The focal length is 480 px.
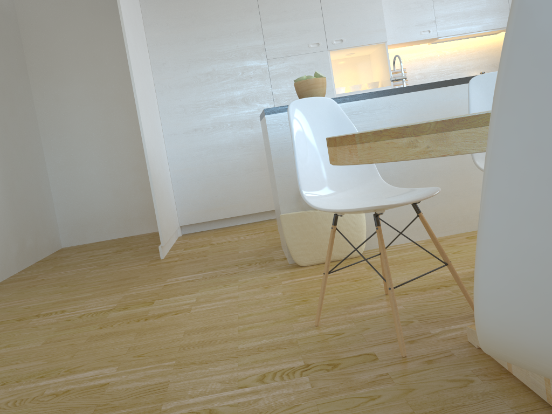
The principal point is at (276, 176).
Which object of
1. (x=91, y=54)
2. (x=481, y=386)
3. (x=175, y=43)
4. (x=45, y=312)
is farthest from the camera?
(x=91, y=54)

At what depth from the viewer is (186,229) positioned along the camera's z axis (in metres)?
4.72

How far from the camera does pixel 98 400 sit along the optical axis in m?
1.56

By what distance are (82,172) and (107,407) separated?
13.1ft

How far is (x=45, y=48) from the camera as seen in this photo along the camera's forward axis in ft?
16.5

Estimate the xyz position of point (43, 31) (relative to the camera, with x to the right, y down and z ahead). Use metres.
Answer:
(-2.43, -1.52, 5.00)

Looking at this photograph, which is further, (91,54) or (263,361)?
(91,54)

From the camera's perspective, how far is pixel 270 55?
181 inches

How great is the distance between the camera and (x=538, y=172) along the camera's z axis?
36 centimetres

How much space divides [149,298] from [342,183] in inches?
53.9

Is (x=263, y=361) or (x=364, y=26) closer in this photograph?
(x=263, y=361)

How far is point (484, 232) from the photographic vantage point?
16.0 inches

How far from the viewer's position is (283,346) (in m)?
1.74

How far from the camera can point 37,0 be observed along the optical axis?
498 cm

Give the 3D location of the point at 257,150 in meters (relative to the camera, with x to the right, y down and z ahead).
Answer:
(-0.18, -0.26, 4.64)

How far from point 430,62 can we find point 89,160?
12.8 ft

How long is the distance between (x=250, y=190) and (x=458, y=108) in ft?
7.47

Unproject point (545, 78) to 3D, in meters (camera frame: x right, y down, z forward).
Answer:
(0.19, -0.07, 0.34)

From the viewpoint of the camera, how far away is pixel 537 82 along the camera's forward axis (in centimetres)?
34

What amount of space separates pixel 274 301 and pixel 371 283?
1.55ft

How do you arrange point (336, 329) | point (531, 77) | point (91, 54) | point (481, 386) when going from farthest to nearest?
point (91, 54) > point (336, 329) > point (481, 386) > point (531, 77)

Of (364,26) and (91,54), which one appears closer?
(364,26)

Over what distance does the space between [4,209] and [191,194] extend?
5.23 ft
